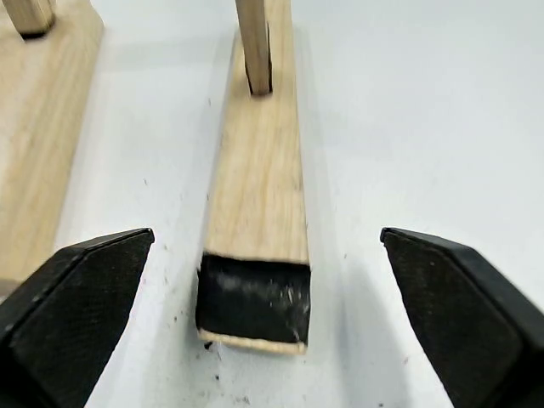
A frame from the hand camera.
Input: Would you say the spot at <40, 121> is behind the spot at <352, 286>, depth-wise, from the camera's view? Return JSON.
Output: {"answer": true}
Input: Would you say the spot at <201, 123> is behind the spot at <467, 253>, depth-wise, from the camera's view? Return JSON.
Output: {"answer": true}
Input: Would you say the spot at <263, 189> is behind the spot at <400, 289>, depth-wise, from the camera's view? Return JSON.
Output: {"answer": true}
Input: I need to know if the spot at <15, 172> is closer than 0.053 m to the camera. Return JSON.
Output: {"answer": false}
